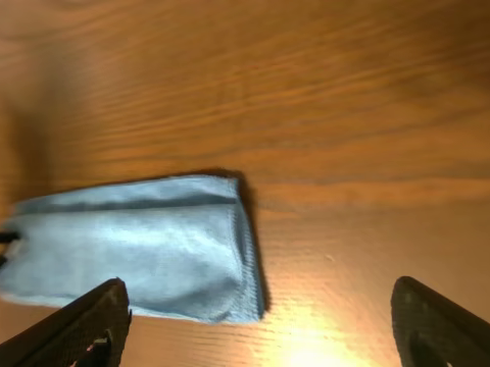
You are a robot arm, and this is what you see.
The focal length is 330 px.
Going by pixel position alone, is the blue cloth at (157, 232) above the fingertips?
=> yes
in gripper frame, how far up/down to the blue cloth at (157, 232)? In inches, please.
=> down: 3.4
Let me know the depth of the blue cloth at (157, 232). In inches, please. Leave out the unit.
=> 11.2
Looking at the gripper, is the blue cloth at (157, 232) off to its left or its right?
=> left
